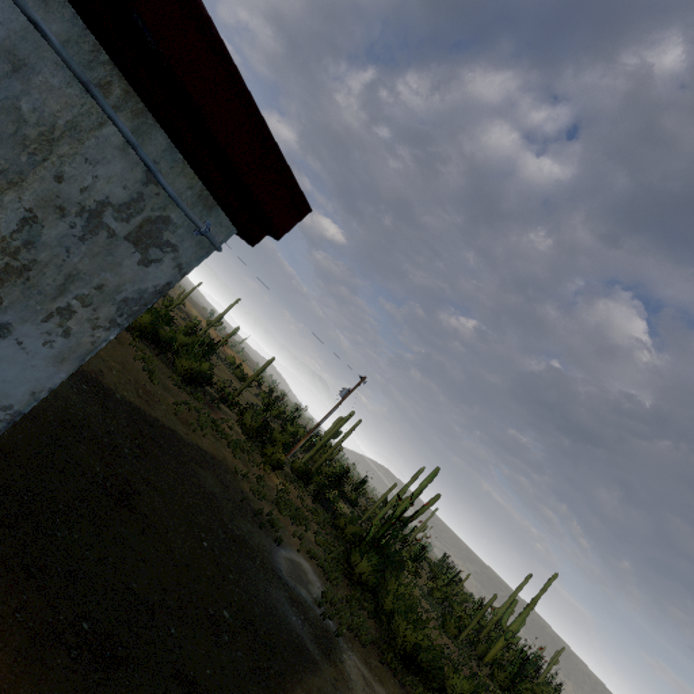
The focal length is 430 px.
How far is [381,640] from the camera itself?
18.3 m

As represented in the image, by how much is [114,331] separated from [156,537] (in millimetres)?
9135

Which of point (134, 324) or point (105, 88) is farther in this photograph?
point (134, 324)

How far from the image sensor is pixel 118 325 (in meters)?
1.46

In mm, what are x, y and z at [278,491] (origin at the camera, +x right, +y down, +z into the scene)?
(-3701, 7603, 23356)

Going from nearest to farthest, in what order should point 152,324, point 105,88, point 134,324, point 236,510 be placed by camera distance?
point 105,88 → point 236,510 → point 134,324 → point 152,324

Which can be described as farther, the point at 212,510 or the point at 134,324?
the point at 134,324

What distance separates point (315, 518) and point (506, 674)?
78.0 ft

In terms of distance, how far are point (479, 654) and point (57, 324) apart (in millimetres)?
47655

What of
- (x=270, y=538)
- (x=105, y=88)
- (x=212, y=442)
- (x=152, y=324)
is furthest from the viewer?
(x=152, y=324)

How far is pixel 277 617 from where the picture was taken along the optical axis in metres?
11.2

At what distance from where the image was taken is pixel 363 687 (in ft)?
41.8

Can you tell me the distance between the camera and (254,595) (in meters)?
11.0

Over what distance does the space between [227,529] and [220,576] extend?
8.76 ft

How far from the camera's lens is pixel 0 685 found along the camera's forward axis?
4.32 metres

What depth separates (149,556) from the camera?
8303 millimetres

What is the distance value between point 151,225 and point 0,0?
23.5 inches

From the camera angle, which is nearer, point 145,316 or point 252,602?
point 252,602

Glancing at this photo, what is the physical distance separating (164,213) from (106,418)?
11869mm

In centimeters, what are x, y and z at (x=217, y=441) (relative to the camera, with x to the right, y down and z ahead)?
(-630, 449, 2106)

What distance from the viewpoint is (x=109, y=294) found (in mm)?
1387

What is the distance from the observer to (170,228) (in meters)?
1.40

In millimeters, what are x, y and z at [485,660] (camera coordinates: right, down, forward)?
(11113, 25238, 36330)
